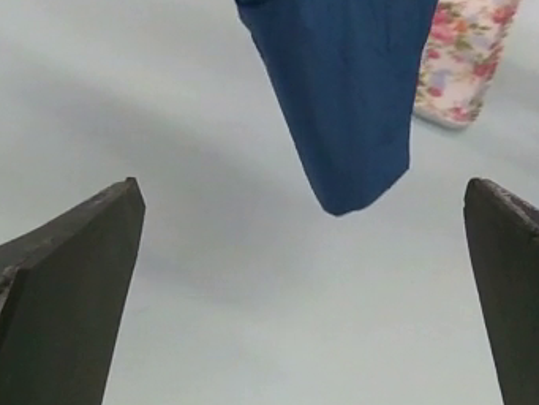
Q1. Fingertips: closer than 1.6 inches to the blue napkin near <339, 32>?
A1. nope

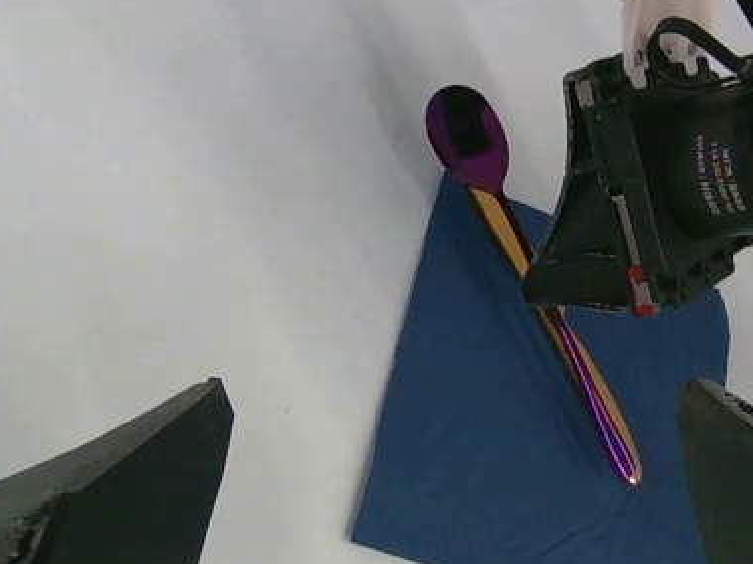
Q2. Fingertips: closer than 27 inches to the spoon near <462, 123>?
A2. yep

